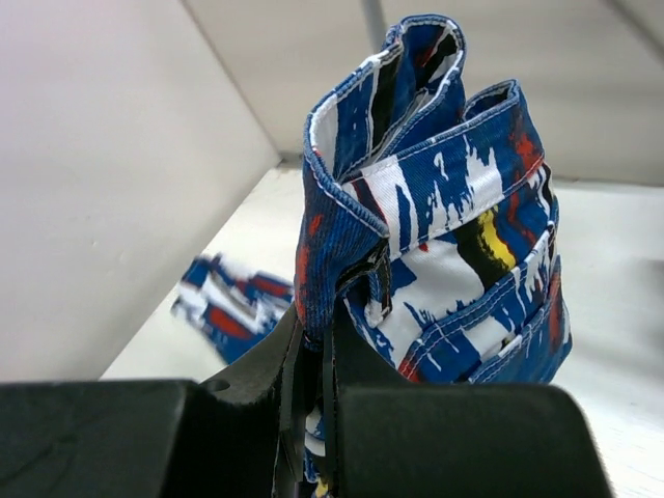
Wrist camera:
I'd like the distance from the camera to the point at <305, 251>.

0.108 m

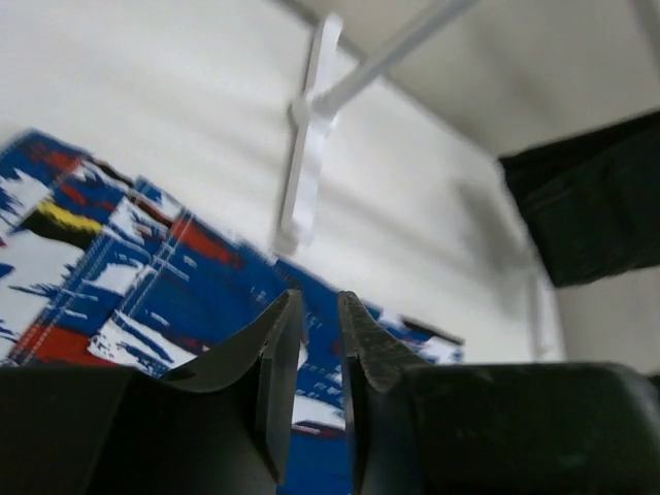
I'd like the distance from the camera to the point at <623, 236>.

0.544 m

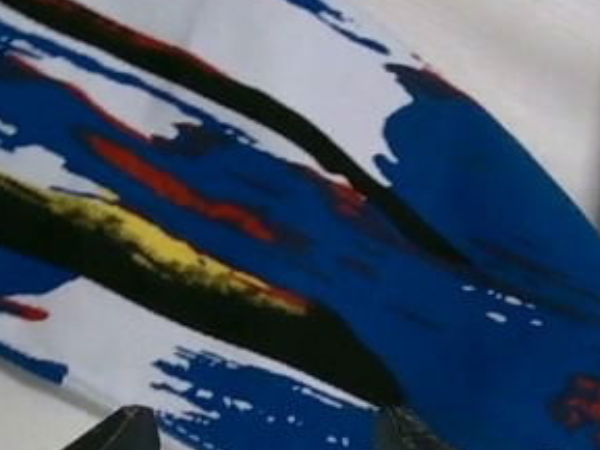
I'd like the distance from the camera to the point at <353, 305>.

0.245 m

